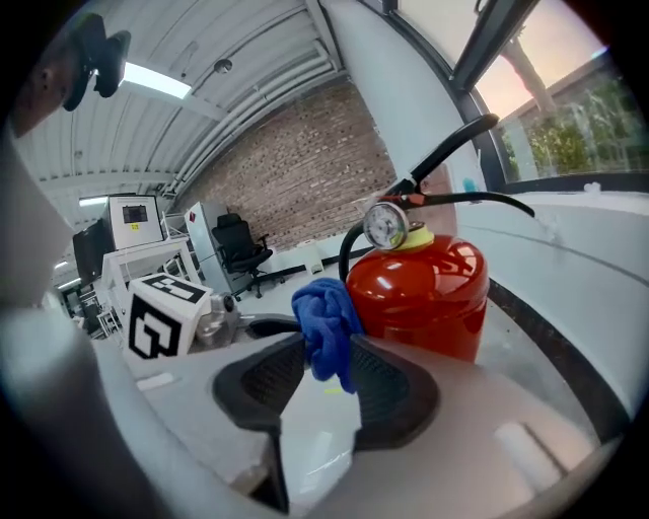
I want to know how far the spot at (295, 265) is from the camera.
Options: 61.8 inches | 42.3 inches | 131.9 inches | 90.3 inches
90.3 inches
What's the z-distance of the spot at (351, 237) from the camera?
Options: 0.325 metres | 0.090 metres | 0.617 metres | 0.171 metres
0.171 metres
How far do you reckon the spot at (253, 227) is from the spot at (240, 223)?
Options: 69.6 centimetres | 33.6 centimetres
33.6 centimetres
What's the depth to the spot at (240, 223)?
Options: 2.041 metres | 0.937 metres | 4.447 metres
2.041 metres
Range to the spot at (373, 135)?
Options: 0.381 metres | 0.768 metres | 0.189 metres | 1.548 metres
1.548 metres
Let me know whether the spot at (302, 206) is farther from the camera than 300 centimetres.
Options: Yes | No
No
